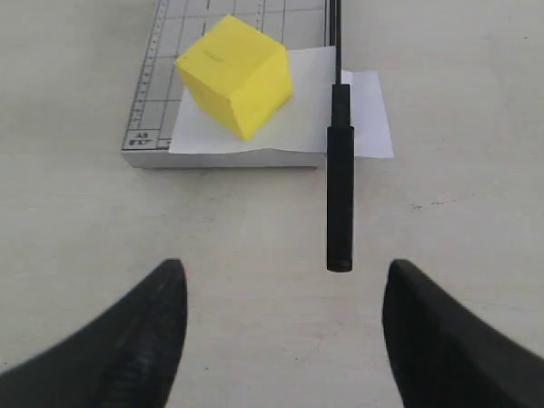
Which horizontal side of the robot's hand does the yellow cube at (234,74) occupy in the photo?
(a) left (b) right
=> (a) left
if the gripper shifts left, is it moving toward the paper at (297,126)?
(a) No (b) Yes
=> (a) No
